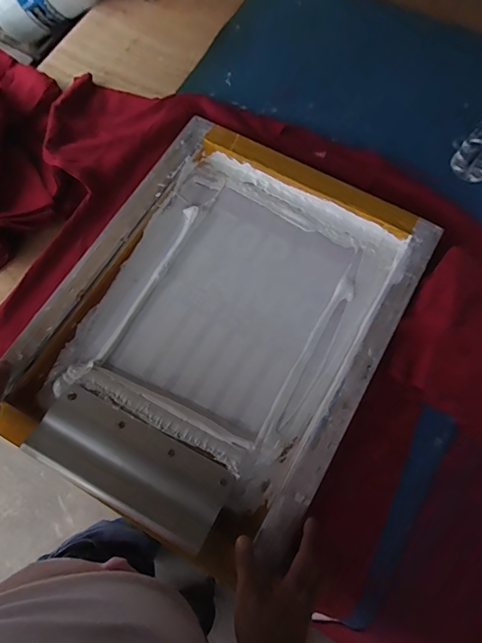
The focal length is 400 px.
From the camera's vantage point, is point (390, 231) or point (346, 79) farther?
point (346, 79)

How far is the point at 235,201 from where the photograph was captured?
71.1 cm

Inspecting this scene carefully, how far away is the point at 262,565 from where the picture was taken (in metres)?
0.453

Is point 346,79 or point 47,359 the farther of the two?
point 346,79

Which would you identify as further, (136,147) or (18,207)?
(136,147)

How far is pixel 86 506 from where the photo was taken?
1300mm

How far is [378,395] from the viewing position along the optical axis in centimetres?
58.3

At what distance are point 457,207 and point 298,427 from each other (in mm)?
470

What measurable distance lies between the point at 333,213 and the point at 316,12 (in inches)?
20.53

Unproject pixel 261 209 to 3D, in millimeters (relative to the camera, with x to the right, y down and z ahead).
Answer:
(33, -185, 708)

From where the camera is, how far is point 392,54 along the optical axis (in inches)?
35.64

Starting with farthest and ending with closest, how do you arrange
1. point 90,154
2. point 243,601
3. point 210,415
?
point 90,154
point 210,415
point 243,601

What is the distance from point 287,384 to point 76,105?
64.1 centimetres

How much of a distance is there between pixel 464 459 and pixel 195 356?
0.409 metres

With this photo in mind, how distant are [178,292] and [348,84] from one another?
0.566m

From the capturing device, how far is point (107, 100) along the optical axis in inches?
31.78

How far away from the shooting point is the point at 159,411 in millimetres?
534

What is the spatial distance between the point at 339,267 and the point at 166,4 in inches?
28.09

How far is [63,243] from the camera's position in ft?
2.151

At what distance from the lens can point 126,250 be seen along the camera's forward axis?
2.150ft

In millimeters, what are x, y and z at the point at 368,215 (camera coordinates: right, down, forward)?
(206, -168, 694)

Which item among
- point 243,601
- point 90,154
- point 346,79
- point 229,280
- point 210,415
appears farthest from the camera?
point 346,79

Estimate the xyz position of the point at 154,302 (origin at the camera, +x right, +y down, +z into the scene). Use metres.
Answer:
(-0.135, -0.028, 0.627)
